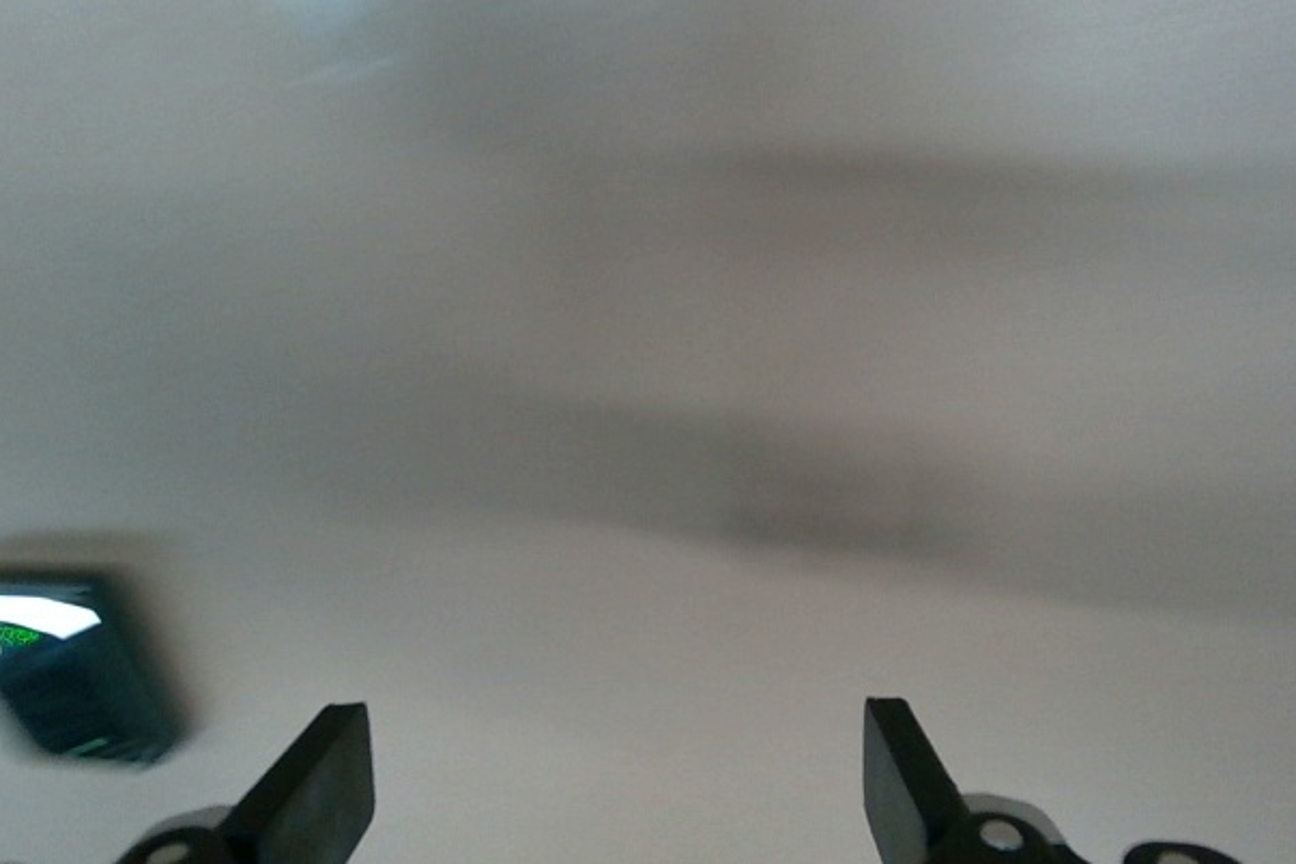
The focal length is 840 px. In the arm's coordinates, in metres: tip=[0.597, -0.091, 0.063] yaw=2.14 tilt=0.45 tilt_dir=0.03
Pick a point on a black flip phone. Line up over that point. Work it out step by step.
Black flip phone: pixel (74, 669)
Where the gripper would land: (697, 514)
Offset right in the image ≈ -0.230 m
Offset up in the image ≈ -0.091 m
Image right, in the arm's axes = (cos(yaw), sin(yaw)) = (cos(2.14), sin(2.14)) = (-0.539, 0.842)
Image up, in the arm's axes = (-sin(yaw), cos(yaw)) = (-0.842, -0.539)
Move = offset right · image right + offset up · image up = -0.230 · (-0.539, 0.842) + (-0.091) · (-0.842, -0.539) = (0.201, -0.145) m
New position = tip + move = (0.597, -0.091) + (0.201, -0.145) = (0.798, -0.236) m
Length of the move = √(0.201² + (-0.145)²) = 0.248 m
Lined up before the move (within 0.02 m)? 0.248 ≥ 0.02, so no
